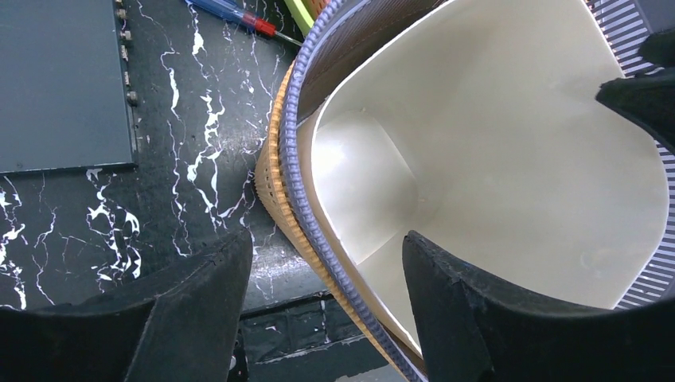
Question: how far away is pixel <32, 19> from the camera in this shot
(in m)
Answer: approximately 0.337m

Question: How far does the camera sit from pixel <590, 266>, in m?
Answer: approximately 0.253m

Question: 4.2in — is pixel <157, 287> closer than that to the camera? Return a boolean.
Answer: true

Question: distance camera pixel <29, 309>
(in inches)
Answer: approximately 14.7in

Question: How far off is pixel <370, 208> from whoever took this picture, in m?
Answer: approximately 0.451m

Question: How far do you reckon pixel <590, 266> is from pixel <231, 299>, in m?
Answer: approximately 0.265m

